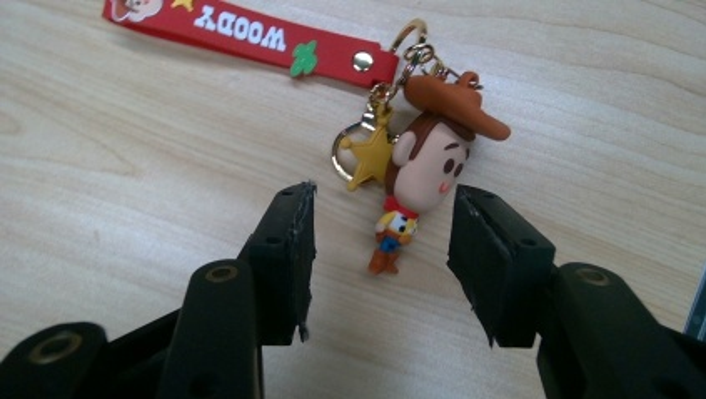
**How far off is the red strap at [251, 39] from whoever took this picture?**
135 mm

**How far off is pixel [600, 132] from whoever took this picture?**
144 mm

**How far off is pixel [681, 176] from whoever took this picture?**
144 mm

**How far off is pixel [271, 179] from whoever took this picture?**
143 mm

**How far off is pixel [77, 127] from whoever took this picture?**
142 mm

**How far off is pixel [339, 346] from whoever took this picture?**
143 mm

